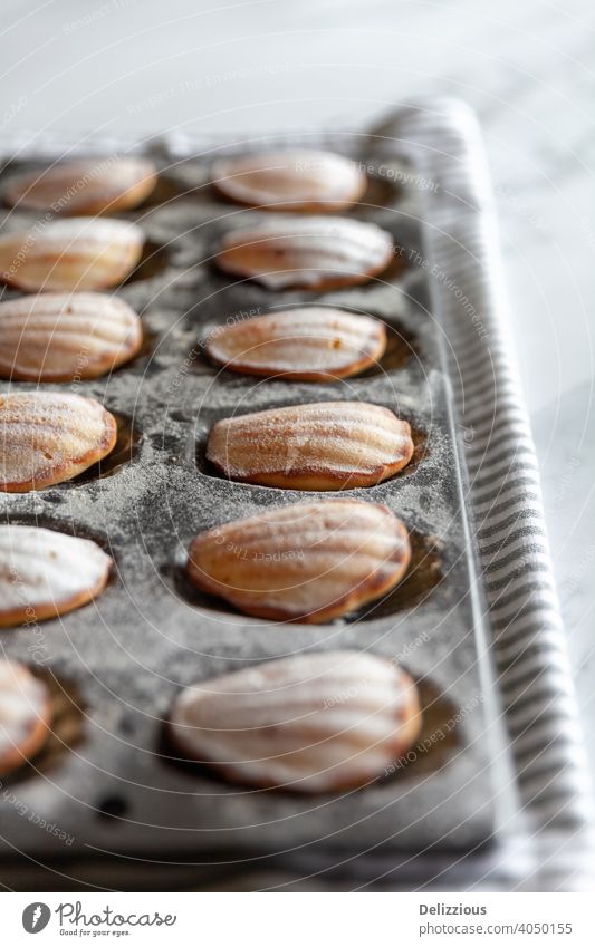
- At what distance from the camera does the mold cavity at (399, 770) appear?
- 40.3 centimetres
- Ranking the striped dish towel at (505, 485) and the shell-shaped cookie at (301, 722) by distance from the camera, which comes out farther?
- The striped dish towel
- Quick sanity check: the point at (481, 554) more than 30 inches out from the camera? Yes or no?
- No
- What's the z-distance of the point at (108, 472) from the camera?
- 47.9 centimetres
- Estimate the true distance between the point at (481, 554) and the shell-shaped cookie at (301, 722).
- 8.6 centimetres
